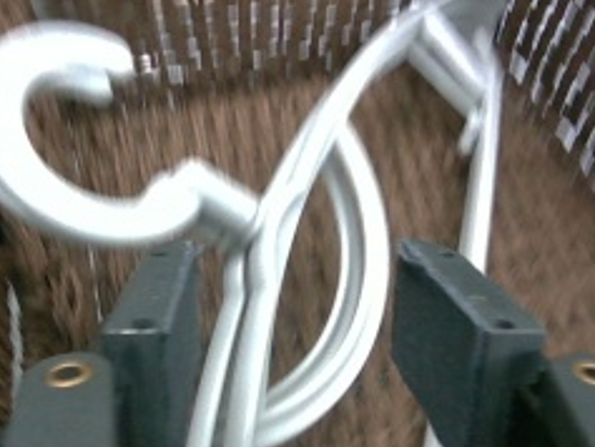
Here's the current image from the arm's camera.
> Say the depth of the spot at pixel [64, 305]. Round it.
About 18 centimeters.
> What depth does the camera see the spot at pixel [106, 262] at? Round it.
About 24 centimeters.
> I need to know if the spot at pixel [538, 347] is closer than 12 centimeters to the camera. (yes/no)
Yes.
